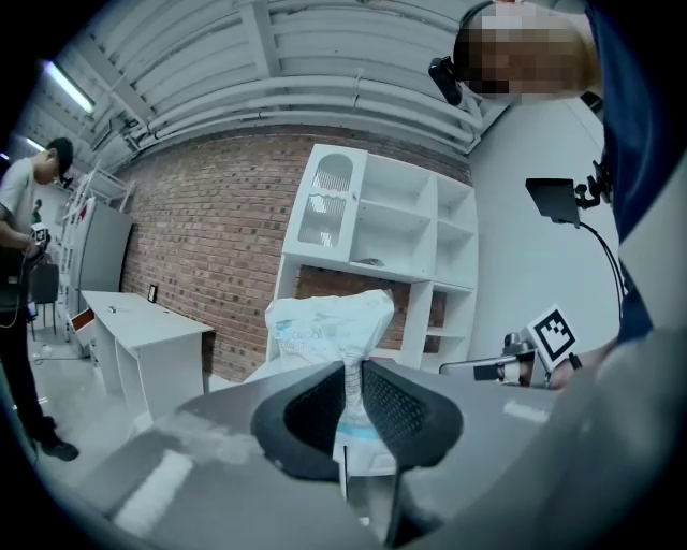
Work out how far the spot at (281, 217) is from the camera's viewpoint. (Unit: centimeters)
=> 101 centimeters, roughly.
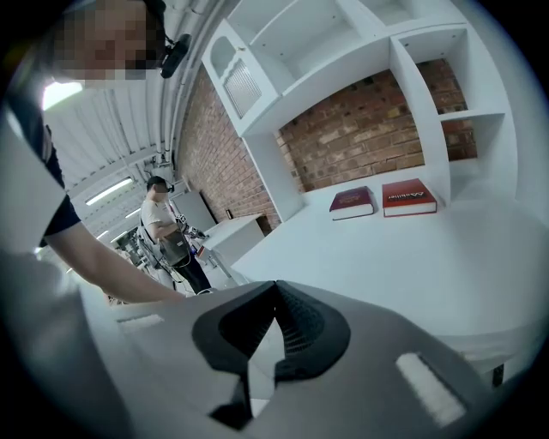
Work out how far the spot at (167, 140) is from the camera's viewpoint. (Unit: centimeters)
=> 168 centimeters, roughly.
